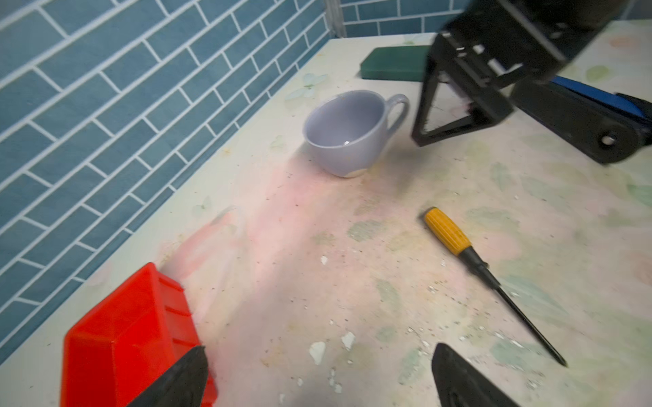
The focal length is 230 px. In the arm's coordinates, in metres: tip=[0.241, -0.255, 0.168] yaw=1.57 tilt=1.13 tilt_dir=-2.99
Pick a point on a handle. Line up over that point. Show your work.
Handle: pixel (449, 233)
Where the gripper would land: (368, 377)
Gap right in the image ~ 0.105 m
Gap up in the image ~ 0.115 m
Image right, in the arm's axes = (cos(yaw), sin(yaw)) = (cos(1.57), sin(1.57)) = (0.001, 1.000)
Image up, in the arm's axes = (-sin(yaw), cos(yaw)) = (-1.000, 0.001)
Move = gap right * image right + gap up * image up = 0.105 * (0.001, 1.000) + 0.115 * (-1.000, 0.001) = (-0.115, 0.105) m
Goal = tip + move = (0.241, -0.255) + (-0.115, 0.105) = (0.126, -0.150) m
Length of the move = sqrt((-0.115)**2 + 0.105**2) = 0.156 m
Lined up before the move (within 0.02 m)? 0.156 >= 0.02, so no
